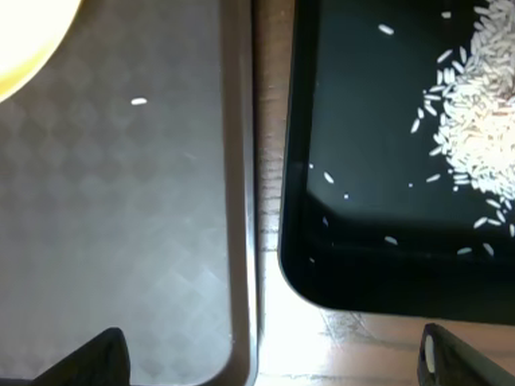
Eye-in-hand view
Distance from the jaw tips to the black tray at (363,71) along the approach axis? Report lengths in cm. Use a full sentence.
Depth-wise, along the approach, the black tray at (363,71) lies in front of the fingers by 11.8 cm.
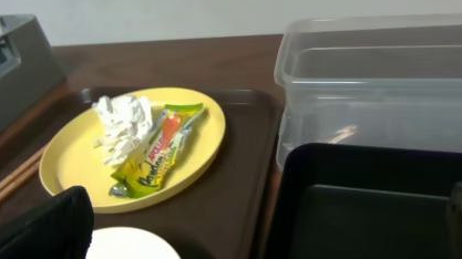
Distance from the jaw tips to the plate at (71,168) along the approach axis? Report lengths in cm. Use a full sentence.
Depth-wise, along the approach, the plate at (71,168) lies in front of the fingers by 21.7 cm.
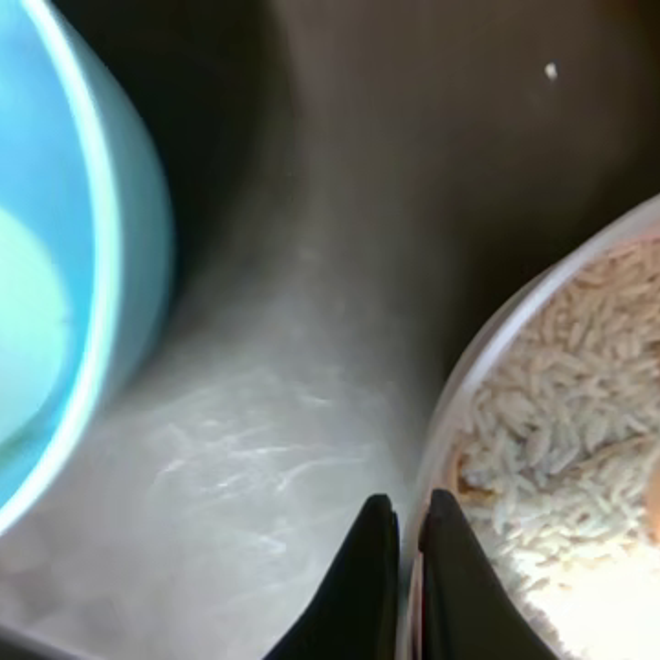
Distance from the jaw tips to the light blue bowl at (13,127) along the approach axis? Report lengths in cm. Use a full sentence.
Depth-wise, along the approach, the light blue bowl at (13,127) lies in front of the fingers by 6.1 cm.
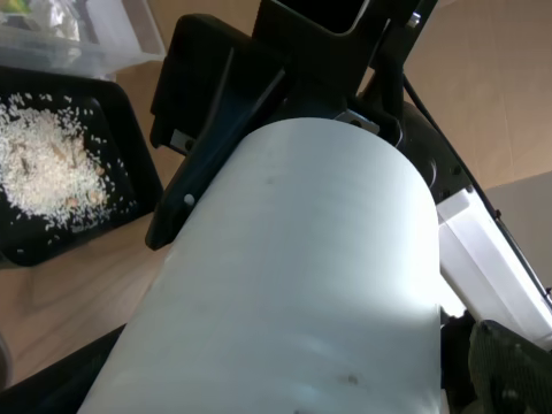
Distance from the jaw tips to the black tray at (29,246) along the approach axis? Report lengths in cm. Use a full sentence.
Depth-wise, along the approach, the black tray at (29,246) lies in front of the fingers by 24.7 cm.
